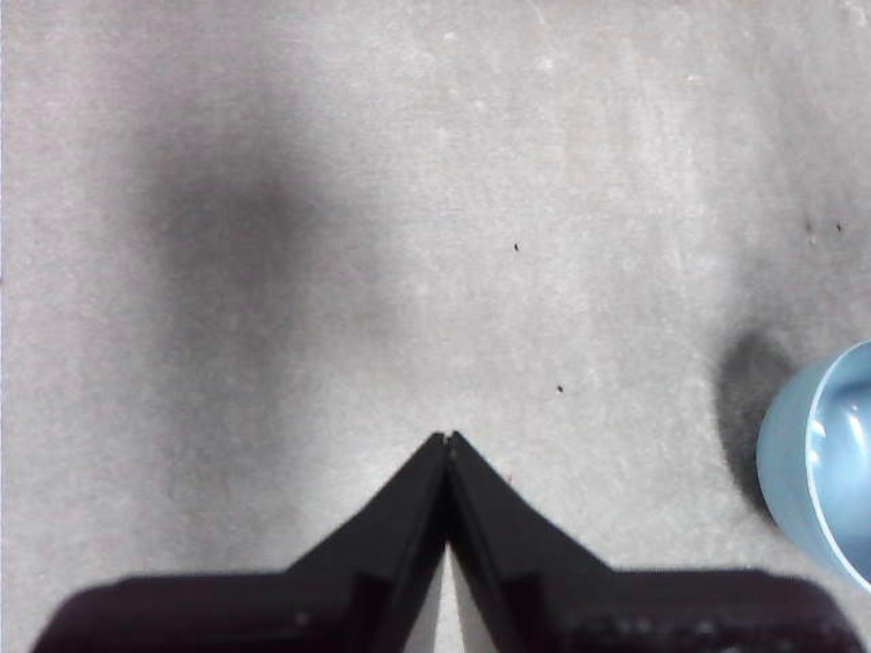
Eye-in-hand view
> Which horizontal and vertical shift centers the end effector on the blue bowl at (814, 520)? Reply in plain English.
Along its own axes, the gripper should go toward the blue bowl by 15.4 centimetres to the right and 9.7 centimetres down.
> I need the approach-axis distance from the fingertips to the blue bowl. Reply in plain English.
The fingertips would draw level with the blue bowl after a forward move of 11.1 centimetres.
